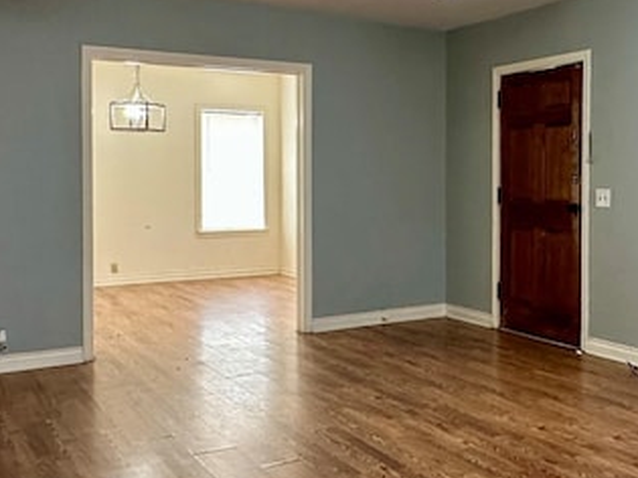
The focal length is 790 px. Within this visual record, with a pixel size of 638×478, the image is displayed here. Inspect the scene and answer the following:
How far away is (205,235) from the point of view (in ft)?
31.1

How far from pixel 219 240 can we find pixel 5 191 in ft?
14.5

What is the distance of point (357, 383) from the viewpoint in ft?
15.2

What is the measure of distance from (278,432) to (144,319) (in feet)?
11.1

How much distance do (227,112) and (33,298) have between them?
15.3ft

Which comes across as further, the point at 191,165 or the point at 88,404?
the point at 191,165

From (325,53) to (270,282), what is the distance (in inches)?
143

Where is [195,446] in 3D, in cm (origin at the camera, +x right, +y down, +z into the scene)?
(-53, 92, 368)

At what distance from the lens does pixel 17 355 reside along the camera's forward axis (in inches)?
208

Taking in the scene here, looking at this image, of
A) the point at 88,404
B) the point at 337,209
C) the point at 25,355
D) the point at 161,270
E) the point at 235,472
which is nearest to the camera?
the point at 235,472

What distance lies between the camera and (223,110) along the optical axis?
9493 millimetres

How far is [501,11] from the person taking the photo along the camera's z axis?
567cm

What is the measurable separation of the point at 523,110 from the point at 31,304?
3.62 m

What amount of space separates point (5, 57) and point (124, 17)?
0.78 m

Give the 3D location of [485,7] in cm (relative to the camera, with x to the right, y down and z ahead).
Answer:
(120, -169, 557)

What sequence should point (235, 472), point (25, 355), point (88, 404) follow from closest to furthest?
point (235, 472), point (88, 404), point (25, 355)

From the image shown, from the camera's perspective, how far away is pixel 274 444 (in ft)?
12.0

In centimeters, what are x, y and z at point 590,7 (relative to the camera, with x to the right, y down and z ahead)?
(182, -156, 505)

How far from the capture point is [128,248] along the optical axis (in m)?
9.12

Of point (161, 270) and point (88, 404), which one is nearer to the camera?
point (88, 404)

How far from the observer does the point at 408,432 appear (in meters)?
3.76

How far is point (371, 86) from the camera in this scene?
630 centimetres

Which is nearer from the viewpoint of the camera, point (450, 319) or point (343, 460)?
point (343, 460)
